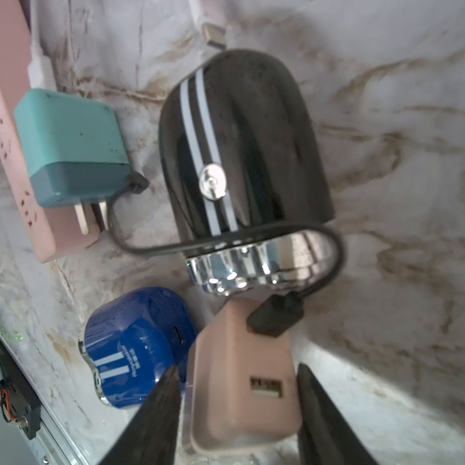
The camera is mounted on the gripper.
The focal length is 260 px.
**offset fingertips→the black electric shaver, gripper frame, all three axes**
right: 1mm; up: 74mm; forward: 10mm

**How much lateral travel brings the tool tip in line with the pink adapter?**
right: 1mm

